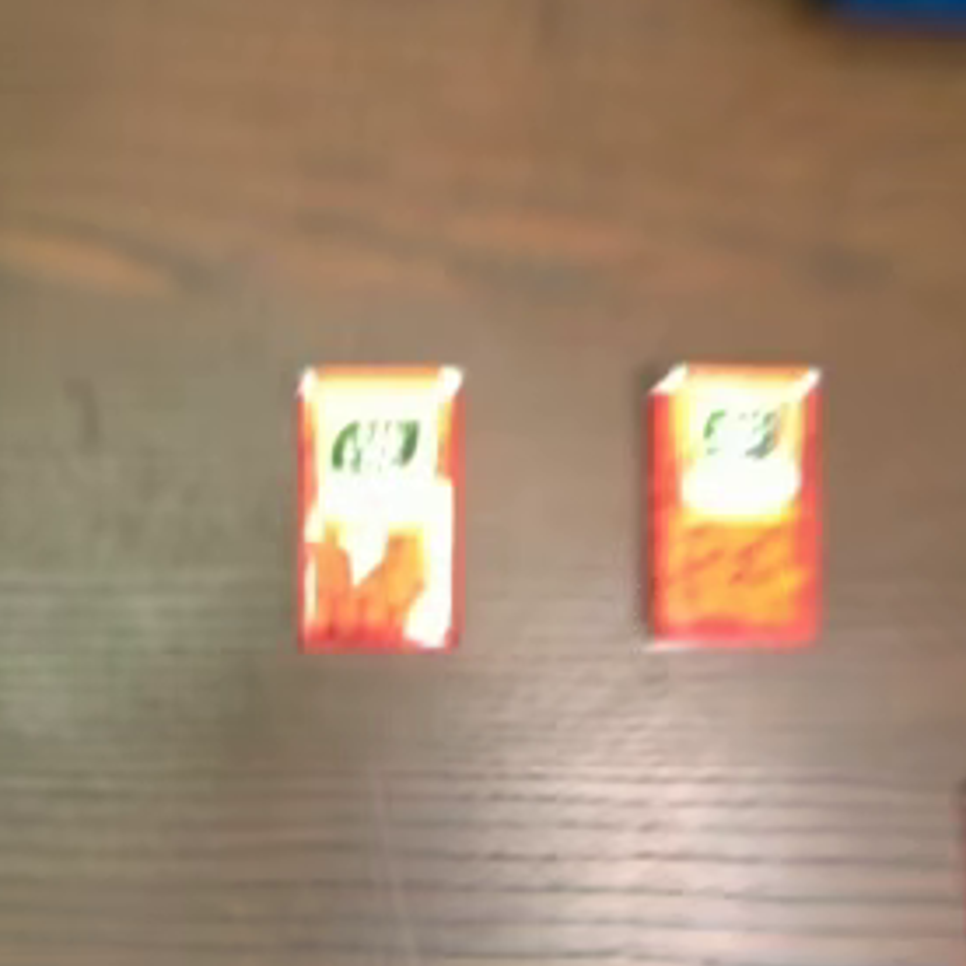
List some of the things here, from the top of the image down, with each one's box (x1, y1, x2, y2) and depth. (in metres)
- red orange packet: [651, 364, 822, 648]; 0.266 m
- red orange packet: [301, 368, 462, 651]; 0.263 m

